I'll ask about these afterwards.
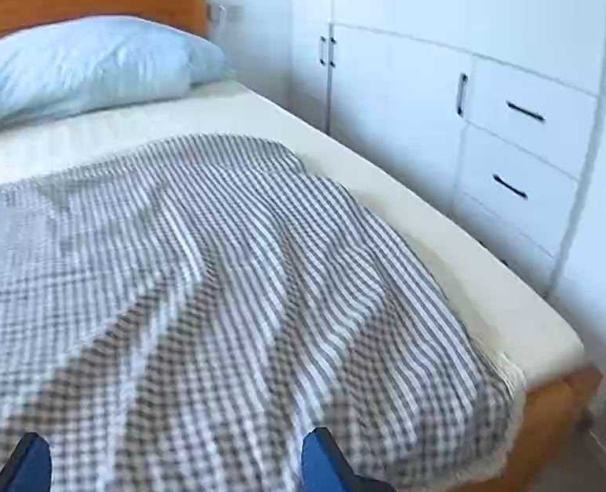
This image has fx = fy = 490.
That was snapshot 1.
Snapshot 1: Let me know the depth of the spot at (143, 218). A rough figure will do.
Looks like 73 centimetres.
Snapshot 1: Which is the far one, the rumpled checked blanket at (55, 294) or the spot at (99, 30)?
The spot at (99, 30).
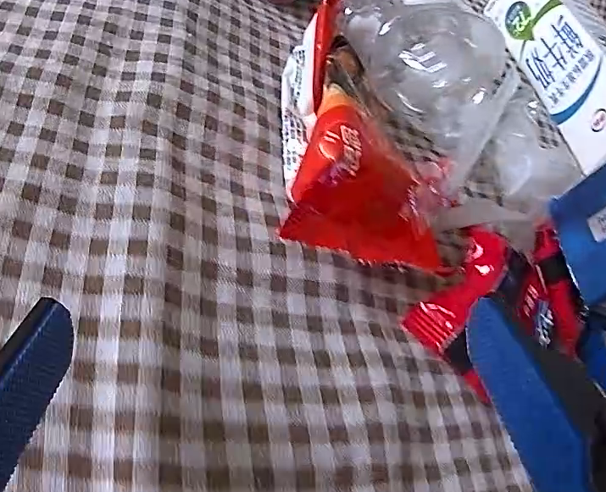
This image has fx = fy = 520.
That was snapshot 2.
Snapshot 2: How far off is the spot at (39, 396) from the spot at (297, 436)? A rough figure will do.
8 centimetres
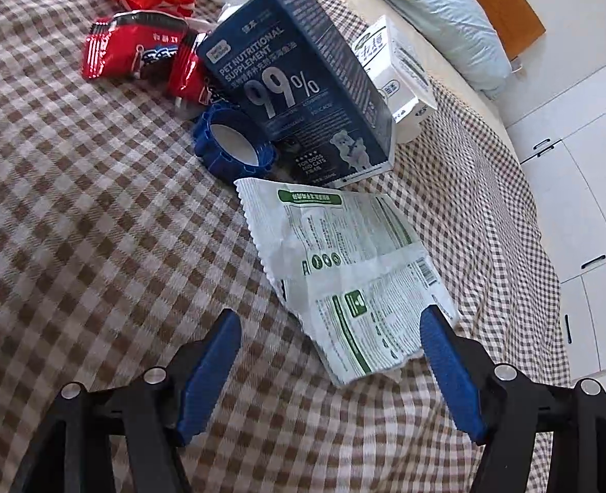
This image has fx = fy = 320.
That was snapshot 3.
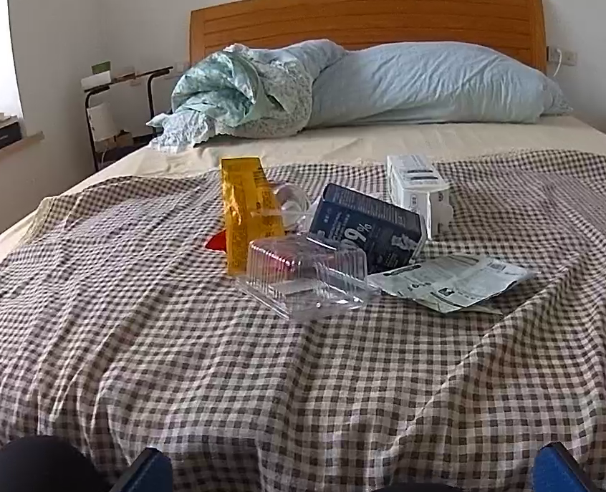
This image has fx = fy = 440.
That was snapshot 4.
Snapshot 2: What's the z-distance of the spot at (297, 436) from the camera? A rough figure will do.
15 centimetres, roughly.
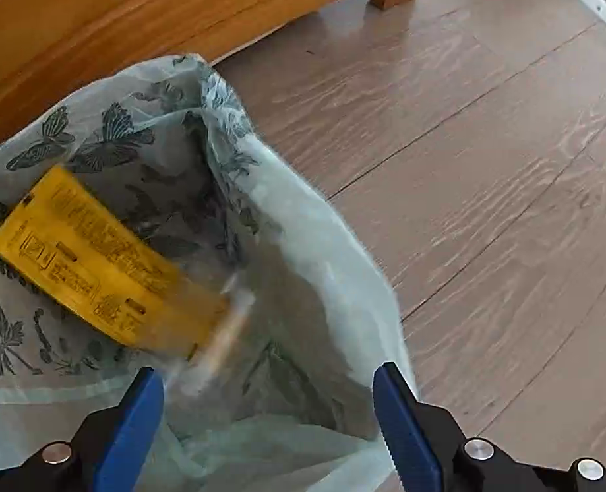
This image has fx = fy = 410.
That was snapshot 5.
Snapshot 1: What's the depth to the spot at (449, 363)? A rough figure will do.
Roughly 49 centimetres.
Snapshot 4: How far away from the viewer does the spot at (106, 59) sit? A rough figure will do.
226 centimetres or so.
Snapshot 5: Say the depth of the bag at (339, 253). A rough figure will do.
Somewhere near 18 centimetres.
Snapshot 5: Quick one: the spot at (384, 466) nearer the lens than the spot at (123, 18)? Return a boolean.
True
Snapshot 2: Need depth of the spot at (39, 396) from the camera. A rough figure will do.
I'd say 9 centimetres.
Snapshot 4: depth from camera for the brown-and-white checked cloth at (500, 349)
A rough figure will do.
Depth: 35 centimetres.
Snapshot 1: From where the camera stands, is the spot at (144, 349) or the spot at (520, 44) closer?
The nearer one is the spot at (144, 349).
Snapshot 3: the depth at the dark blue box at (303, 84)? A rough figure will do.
Looks like 15 centimetres.
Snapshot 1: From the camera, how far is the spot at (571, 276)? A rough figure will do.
It's roughly 105 centimetres from the lens.
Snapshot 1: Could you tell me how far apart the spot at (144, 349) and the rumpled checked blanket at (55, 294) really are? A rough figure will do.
Best guess: 17 centimetres.
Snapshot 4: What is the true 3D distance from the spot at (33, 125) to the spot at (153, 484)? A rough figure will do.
It's about 216 centimetres.
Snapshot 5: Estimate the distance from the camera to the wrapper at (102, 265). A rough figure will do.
Approximately 28 centimetres.
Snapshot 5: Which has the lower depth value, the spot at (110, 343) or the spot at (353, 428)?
the spot at (353, 428)
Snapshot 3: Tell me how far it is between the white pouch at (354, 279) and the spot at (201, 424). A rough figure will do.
Estimated: 13 centimetres.
